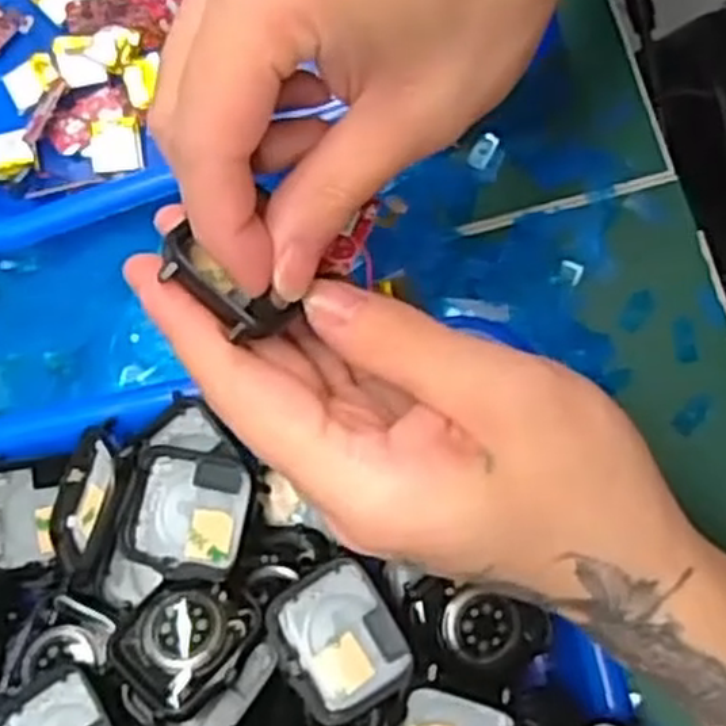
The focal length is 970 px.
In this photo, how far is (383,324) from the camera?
0.810 ft

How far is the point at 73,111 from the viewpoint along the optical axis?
0.373 m

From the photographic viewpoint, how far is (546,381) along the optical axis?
238 millimetres

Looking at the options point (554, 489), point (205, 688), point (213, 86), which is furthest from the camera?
point (205, 688)

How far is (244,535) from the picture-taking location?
0.325 meters

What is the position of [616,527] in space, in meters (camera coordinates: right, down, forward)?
(0.060, 0.038, 0.235)

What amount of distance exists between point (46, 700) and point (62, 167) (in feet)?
0.627

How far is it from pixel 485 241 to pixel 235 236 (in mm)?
161

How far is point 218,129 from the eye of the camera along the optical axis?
0.683ft

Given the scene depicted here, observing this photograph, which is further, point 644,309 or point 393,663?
point 644,309

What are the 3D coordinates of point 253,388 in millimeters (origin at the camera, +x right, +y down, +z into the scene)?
(-26, 5, 232)

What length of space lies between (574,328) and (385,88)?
0.541 ft

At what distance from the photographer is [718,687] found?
0.249m

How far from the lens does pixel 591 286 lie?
0.361m

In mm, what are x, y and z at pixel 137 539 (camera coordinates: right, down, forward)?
(-73, 56, 328)

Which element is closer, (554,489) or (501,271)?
(554,489)

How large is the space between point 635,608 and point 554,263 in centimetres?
15.3

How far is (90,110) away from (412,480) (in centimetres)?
22.8

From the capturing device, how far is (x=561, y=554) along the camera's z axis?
235 millimetres

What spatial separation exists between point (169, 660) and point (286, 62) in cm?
19.3

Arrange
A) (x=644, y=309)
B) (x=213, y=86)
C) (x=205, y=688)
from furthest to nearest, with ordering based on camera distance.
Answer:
(x=644, y=309) > (x=205, y=688) > (x=213, y=86)

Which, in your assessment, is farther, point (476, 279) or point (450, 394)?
point (476, 279)

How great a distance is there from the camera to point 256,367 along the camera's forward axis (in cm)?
23.5
